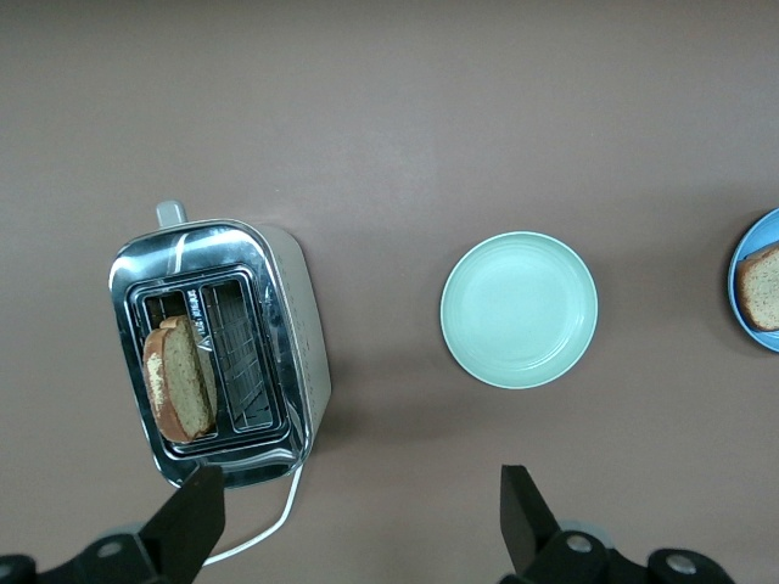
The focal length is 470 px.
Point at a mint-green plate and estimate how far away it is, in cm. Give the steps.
Pixel: (520, 297)
Endpoints: (441, 310), (597, 310)
Span in pixels = 597 - 441 = 156 px
Real span ~ 19.8 cm
Depth = focal length * real span / span in pixels = 470 * 19.8 / 156 = 59.7 cm
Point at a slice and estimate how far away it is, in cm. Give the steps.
Pixel: (177, 388)
Endpoints: (160, 328), (191, 440)
Span in pixels = sqrt((191 - 160)**2 + (440 - 328)**2) = 116 px
Real span ~ 10.0 cm
Depth = focal length * real span / span in pixels = 470 * 10.0 / 116 = 40.5 cm
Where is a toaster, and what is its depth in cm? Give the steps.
Pixel: (231, 274)
Endpoints: (194, 221), (255, 482)
Span in pixels = sqrt((255 - 194)**2 + (482 - 221)**2) = 268 px
Real span ~ 24.5 cm
Depth = focal length * real span / span in pixels = 470 * 24.5 / 268 = 43.0 cm
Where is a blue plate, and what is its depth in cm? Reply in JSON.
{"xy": [761, 230], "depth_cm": 59.2}
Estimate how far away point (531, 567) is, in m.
0.097
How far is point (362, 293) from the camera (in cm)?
60.5
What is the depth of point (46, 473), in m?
0.621
